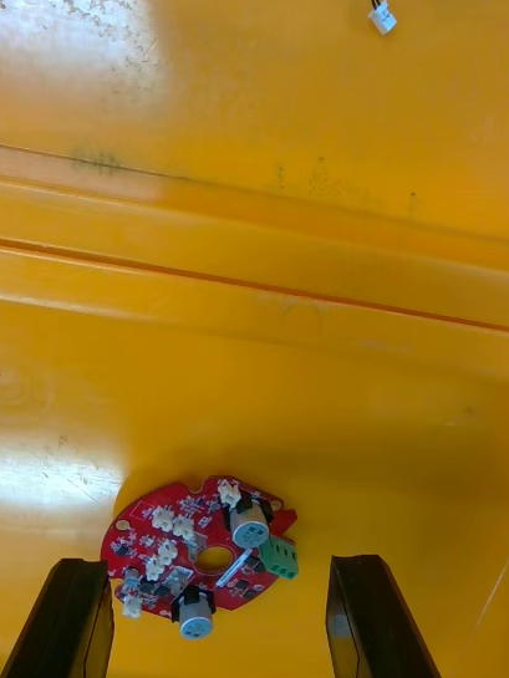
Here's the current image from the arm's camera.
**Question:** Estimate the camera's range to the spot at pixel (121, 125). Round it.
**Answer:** It's roughly 17 cm from the lens.

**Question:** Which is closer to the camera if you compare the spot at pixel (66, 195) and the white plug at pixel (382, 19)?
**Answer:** That's the spot at pixel (66, 195).

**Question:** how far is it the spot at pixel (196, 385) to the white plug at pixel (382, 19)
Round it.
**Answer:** approx 15 cm

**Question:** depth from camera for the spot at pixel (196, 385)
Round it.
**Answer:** About 21 cm from the camera.

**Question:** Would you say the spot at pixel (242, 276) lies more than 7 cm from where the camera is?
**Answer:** yep

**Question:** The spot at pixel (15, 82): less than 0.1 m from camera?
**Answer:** nope

